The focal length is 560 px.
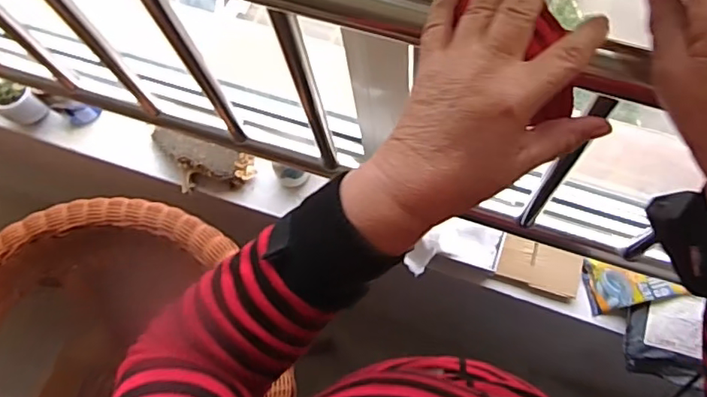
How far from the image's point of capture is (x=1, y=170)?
209.8 cm

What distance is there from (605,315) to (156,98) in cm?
69.8

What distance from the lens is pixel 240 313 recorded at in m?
0.377

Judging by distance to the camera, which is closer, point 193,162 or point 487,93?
point 487,93

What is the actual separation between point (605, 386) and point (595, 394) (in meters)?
0.044

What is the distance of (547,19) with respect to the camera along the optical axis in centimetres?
33.6

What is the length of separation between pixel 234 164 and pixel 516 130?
65.8 cm

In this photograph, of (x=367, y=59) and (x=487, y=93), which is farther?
(x=367, y=59)

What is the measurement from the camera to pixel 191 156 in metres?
0.914

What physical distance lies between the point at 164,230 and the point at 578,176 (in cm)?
64.8

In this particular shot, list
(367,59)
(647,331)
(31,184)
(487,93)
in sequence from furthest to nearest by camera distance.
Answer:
1. (31,184)
2. (647,331)
3. (367,59)
4. (487,93)

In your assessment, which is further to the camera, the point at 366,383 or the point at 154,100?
the point at 154,100

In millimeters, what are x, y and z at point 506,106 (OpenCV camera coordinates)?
(85, -51, 301)

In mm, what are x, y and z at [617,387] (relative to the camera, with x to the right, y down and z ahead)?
(627, 446, 1311)

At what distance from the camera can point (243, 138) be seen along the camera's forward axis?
77.4cm

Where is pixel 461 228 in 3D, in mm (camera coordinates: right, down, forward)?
(161, 43, 819)

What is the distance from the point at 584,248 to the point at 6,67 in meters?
0.849

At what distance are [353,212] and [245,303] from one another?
100 millimetres

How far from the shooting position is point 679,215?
0.345m

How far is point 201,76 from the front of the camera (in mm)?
623

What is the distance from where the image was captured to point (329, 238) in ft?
1.187

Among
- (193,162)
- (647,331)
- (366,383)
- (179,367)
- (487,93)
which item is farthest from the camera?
(193,162)

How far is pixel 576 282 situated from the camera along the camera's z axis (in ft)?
2.654
